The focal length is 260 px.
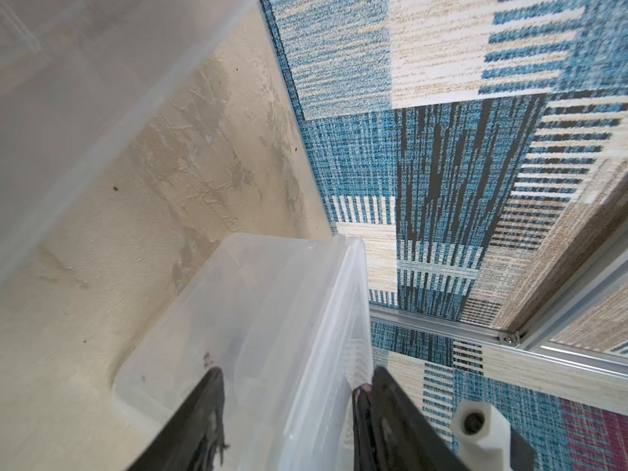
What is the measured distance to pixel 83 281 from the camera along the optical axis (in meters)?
0.120

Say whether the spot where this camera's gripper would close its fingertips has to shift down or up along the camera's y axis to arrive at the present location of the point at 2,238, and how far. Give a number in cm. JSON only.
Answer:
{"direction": "up", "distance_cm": 4.7}

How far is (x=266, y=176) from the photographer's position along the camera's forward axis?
0.839ft

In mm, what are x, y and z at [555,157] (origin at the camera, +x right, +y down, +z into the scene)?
(266, -81, 304)

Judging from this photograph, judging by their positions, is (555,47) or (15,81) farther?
(555,47)

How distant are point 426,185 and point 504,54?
0.166 meters

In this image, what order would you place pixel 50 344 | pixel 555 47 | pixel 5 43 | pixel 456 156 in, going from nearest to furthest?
pixel 5 43
pixel 50 344
pixel 555 47
pixel 456 156

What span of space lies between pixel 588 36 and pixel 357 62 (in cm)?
18.7

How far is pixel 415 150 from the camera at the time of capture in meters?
0.346

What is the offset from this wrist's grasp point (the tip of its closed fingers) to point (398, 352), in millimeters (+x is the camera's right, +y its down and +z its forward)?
(219, 230, 596)

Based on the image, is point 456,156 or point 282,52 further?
point 456,156

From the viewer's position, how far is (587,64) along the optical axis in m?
0.236

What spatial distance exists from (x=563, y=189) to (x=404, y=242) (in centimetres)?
22.3

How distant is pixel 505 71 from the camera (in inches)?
10.04

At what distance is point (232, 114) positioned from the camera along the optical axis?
0.201 m

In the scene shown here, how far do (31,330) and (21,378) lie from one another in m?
0.018

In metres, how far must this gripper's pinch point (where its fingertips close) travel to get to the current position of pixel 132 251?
0.113

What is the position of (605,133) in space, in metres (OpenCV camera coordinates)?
(0.286, -0.094, 0.273)

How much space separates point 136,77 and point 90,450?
0.180 meters

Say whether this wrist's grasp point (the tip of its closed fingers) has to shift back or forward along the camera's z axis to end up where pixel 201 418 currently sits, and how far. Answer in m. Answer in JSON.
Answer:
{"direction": "back", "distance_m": 0.023}

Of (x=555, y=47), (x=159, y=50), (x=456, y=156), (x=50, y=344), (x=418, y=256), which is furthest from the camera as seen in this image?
(x=418, y=256)

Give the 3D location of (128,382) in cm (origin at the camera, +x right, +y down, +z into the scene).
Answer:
(-10.0, 7.4, 13.8)

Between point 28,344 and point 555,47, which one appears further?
point 555,47

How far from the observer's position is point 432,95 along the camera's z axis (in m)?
0.289

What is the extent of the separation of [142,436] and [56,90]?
178mm

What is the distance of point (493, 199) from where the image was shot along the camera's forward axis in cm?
37.1

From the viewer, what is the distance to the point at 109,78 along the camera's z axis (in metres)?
0.120
